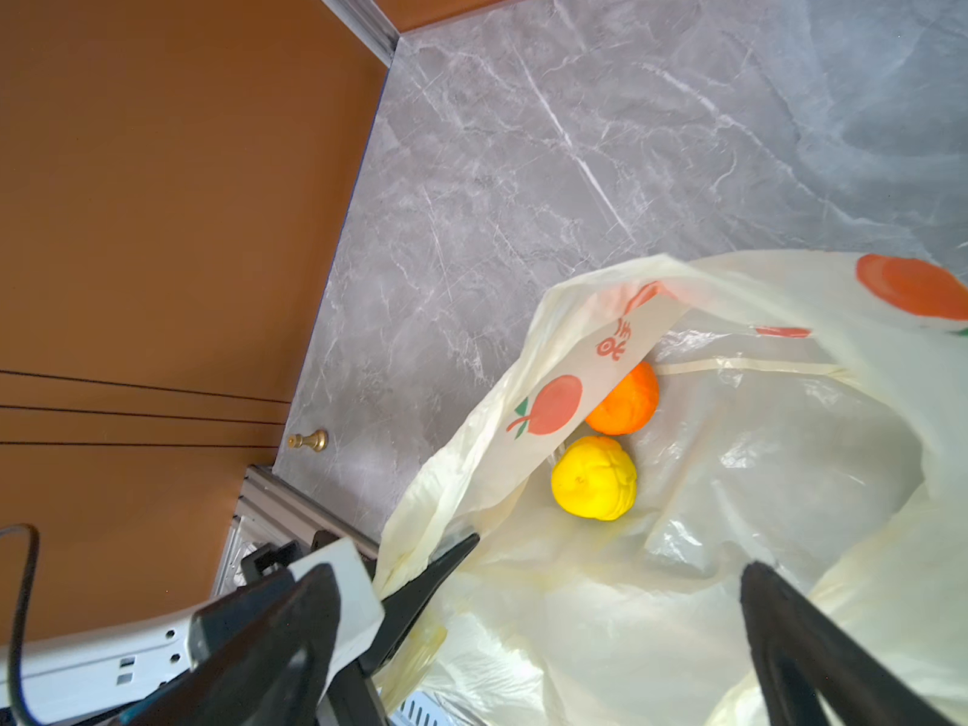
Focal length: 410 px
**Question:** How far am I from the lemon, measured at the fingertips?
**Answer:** 9.6 inches

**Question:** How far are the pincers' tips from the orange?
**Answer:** 9.9 inches

